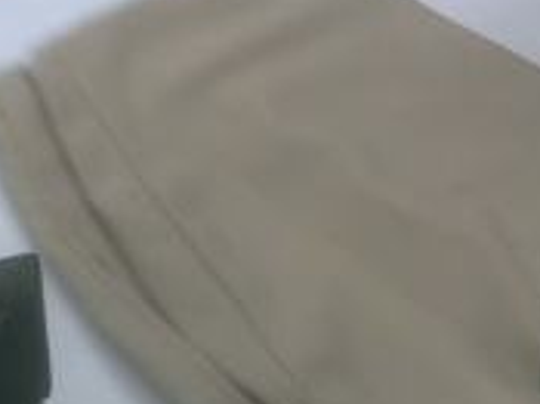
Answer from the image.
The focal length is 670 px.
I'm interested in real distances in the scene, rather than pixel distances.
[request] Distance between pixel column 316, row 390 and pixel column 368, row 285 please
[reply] 3.8 centimeters
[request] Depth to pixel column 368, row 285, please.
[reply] 19.0 centimeters
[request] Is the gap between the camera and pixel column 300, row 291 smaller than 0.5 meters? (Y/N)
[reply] Y
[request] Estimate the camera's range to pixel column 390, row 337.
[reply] 17.7 centimeters
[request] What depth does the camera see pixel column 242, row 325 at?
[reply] 17.7 centimeters
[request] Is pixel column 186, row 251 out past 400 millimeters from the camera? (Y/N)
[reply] N
